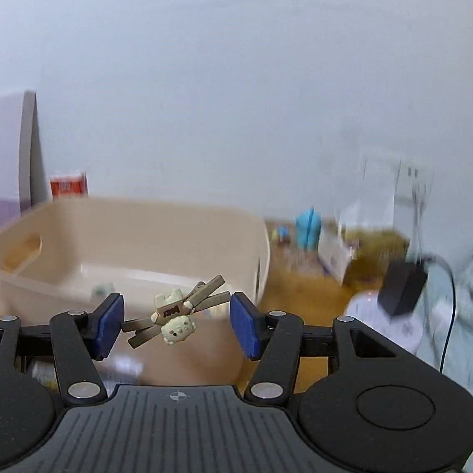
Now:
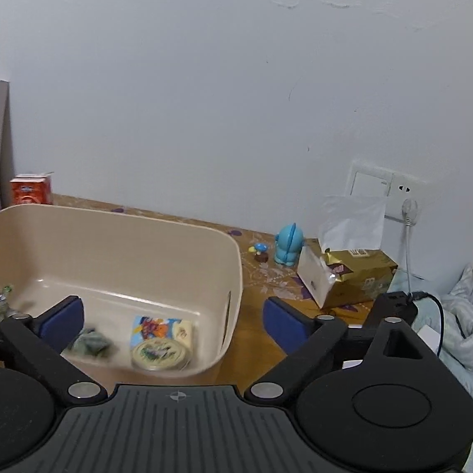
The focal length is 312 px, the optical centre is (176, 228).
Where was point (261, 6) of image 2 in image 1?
[269, 10]
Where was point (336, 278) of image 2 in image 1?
[353, 255]
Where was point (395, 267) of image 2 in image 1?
[407, 244]
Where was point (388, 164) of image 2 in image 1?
[396, 150]
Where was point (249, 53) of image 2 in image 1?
[261, 55]
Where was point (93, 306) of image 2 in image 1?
[131, 292]
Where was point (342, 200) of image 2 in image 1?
[354, 184]
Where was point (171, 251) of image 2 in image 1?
[202, 233]
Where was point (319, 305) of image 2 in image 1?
[339, 280]
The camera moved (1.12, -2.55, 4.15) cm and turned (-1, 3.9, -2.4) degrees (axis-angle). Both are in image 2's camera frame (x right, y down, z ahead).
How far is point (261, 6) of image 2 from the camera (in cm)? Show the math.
In image 1: (269, 10)
Lens distortion: too large to triangulate
Depth by eye ≈ 42.4 cm
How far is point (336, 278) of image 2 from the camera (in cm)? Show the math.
In image 1: (353, 255)
Lens distortion: too large to triangulate
Depth by eye ≈ 37.3 cm
